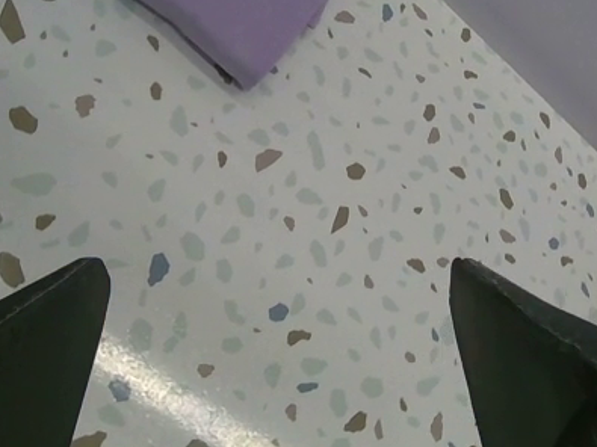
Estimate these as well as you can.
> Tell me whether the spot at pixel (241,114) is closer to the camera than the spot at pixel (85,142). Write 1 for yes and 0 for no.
0
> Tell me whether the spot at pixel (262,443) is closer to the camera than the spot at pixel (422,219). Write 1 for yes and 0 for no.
1
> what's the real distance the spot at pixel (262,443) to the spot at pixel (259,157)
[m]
0.193
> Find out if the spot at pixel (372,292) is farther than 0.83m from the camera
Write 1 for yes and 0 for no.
0
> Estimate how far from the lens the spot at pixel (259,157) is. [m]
0.433
